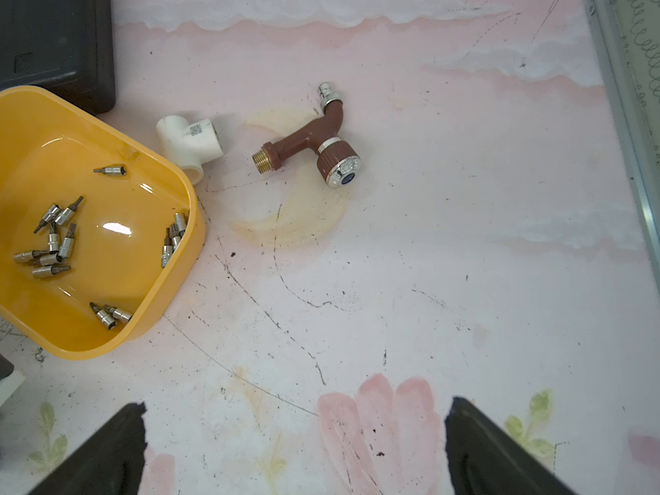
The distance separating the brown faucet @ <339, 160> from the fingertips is 0.234 m.
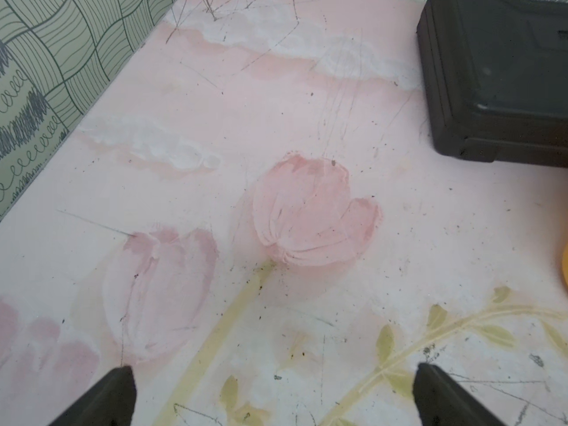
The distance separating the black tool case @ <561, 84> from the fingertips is 0.309 m.
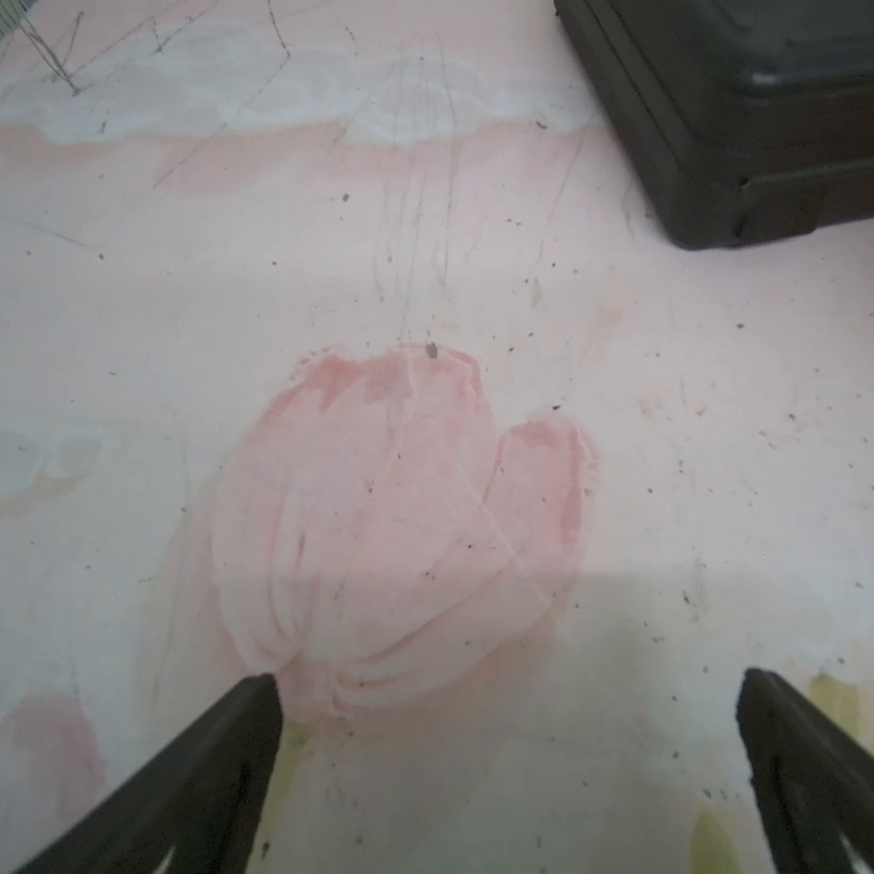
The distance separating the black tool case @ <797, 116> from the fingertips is 0.166 m.
